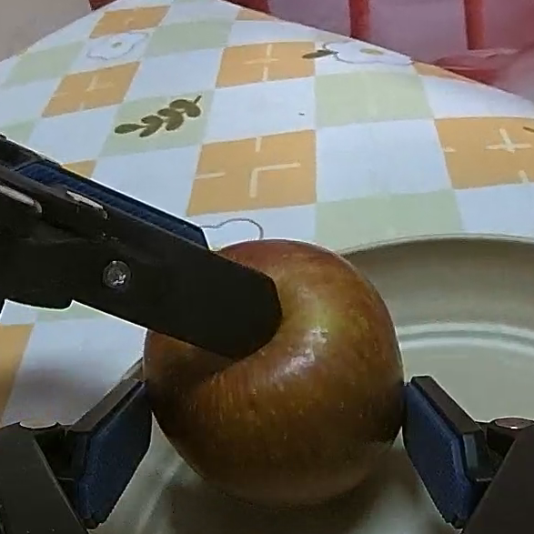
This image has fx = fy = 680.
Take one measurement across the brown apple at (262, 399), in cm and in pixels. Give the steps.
Real size ≈ 5.3 cm
Edge pixels: (198, 473), (367, 280)
Size in the image = sqrt((367 - 198)^2 + (473 - 280)^2) = 257 px
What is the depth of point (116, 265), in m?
0.110
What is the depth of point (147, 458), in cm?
18.1
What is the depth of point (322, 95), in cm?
33.8
